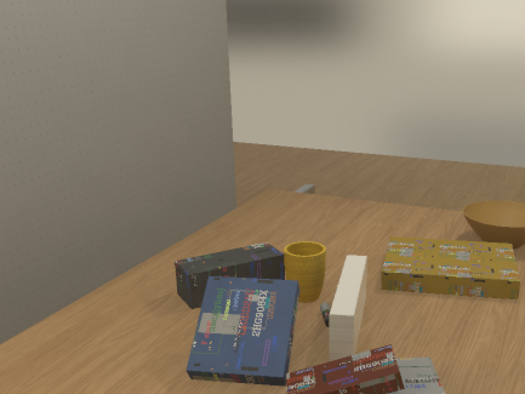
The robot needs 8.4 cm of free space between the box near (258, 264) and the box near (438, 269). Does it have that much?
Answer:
Yes.
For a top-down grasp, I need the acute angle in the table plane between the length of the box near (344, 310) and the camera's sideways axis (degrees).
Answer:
77
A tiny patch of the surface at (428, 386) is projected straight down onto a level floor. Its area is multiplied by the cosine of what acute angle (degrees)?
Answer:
0
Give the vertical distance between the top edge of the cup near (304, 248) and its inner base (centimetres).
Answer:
7.0
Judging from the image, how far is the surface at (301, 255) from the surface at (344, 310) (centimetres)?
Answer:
21.7
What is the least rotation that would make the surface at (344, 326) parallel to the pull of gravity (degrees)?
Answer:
0
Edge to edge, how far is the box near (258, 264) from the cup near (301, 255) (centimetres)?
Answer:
1.8
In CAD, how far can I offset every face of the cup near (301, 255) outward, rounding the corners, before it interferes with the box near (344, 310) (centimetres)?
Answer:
3.0
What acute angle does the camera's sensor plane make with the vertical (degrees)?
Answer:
17
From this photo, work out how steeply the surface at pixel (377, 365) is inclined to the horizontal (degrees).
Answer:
16
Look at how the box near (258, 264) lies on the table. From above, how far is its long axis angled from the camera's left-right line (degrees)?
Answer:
26
